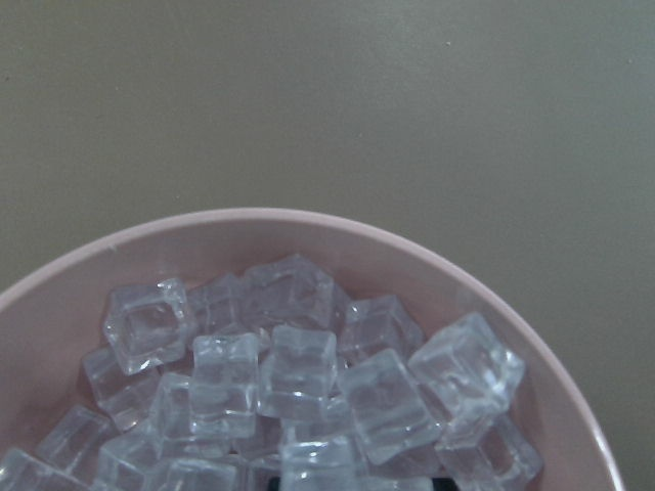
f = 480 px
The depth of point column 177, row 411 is 15.2 cm.
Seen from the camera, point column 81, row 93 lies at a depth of 23.8 cm.
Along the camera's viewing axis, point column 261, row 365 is 15.5 cm out.
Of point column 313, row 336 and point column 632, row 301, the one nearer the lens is point column 313, row 336.
